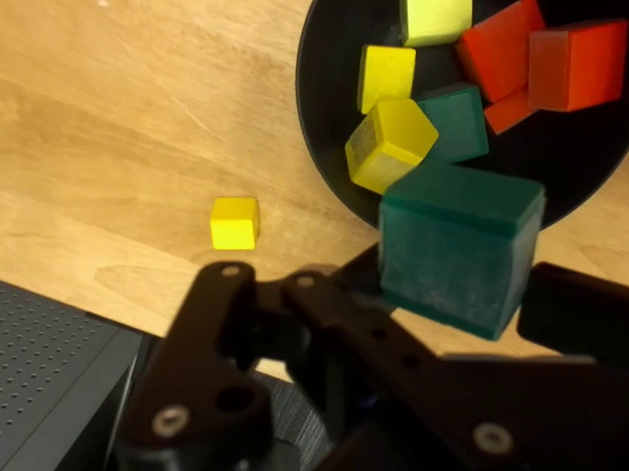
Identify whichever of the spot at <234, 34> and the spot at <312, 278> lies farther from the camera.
spot at <234, 34>
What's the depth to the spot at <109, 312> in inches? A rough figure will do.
14
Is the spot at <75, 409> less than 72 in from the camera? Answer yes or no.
yes
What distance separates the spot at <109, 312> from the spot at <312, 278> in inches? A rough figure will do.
11
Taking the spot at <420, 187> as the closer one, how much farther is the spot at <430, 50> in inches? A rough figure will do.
6
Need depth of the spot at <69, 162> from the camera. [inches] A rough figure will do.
13
